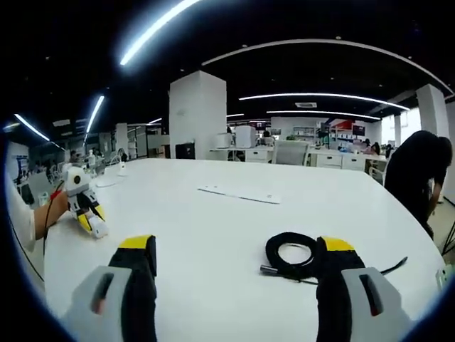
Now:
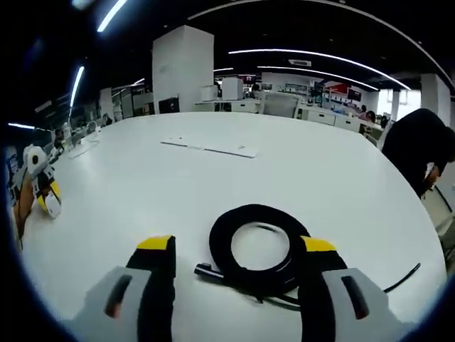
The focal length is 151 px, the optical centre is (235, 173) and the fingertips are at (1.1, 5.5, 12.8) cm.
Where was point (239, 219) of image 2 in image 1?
[279, 240]
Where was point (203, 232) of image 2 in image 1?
[257, 251]
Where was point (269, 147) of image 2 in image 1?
[288, 194]
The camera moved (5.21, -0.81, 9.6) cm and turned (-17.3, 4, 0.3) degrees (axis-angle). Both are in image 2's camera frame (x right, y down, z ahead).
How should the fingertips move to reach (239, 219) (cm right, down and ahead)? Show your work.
In image 1: (279, 240)
Lens distortion: too large to triangulate
Depth by eye ≈ 14.4 cm
Right of the camera ≈ 0.4 cm
Down from the camera ≈ 4.6 cm
Offset = (right, down, depth) - fingertips = (0.4, 4.6, 14.4) - (1.1, 5.5, 12.8) = (-0.7, -0.9, 1.6) cm
Between the fingers? no
